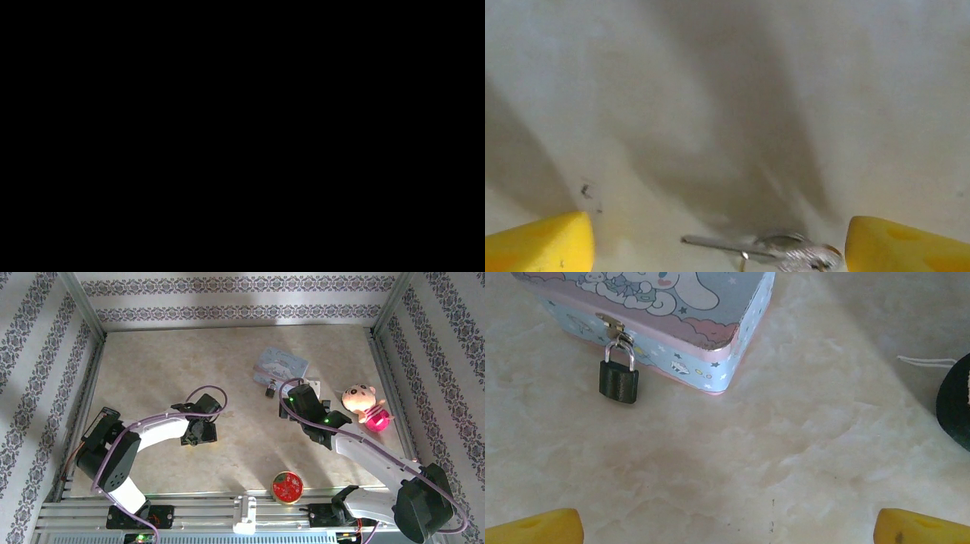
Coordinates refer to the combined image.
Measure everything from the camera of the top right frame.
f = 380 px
Q1. Find the gripper-frame vertical offset from the pointing axis to the key at 765,249. Tell me briefly.
A1. 0.6 centimetres down in the tool frame.

Q2. Which side would I find the key at 765,249 on relative to my fingers, left or right? Answer in a sentence.
A2. Pretty sure it's right.

